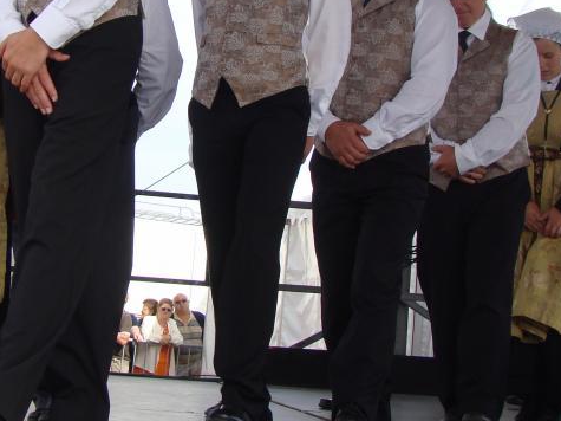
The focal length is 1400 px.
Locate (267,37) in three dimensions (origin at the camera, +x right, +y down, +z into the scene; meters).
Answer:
(-0.03, -0.46, 3.72)

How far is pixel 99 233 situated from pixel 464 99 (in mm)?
2268

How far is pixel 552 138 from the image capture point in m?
5.48

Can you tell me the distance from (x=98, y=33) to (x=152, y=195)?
475cm

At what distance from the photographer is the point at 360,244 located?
13.8 ft

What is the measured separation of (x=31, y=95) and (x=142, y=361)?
7.24 meters

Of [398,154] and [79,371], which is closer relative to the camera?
[79,371]

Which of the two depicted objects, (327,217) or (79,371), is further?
(327,217)

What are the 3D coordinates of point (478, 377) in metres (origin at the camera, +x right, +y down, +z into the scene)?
(0.66, 0.55, 4.71)

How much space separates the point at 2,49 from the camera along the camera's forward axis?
290 centimetres

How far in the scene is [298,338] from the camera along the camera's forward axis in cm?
772

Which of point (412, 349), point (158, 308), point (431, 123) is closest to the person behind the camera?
point (431, 123)

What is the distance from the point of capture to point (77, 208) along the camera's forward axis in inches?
113

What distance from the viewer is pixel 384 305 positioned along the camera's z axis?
4.15 m

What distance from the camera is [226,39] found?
3.75 meters

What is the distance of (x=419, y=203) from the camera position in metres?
4.29

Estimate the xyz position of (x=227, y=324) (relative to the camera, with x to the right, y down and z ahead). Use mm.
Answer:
(-140, 299, 3705)

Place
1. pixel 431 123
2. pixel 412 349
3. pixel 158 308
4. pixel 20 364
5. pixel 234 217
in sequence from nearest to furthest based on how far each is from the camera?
pixel 20 364 < pixel 234 217 < pixel 431 123 < pixel 412 349 < pixel 158 308

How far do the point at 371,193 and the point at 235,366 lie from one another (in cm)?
86

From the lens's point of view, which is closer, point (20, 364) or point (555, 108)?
point (20, 364)

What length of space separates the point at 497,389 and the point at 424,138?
95 cm

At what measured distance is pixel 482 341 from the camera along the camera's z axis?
15.6ft

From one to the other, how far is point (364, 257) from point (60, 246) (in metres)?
1.50
